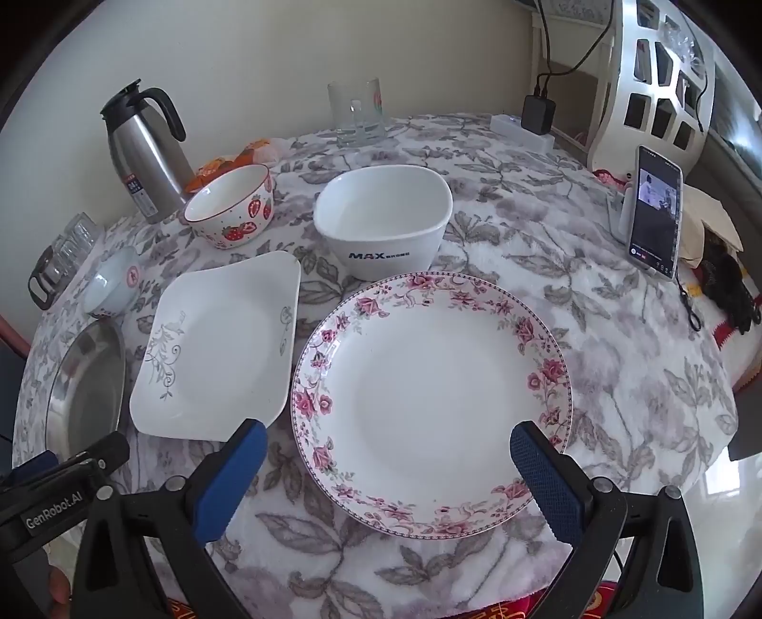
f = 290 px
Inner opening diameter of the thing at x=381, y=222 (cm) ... 10.5
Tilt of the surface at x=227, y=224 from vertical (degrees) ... 12
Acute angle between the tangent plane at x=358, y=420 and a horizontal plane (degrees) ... 9
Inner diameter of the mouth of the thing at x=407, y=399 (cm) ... 17.0
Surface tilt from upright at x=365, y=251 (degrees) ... 12
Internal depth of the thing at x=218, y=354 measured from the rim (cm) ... 2.3
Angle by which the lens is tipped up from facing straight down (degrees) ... 35
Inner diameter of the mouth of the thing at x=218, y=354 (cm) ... 17.4
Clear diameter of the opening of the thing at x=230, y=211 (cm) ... 10.5
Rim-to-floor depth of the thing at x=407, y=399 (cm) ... 2.5
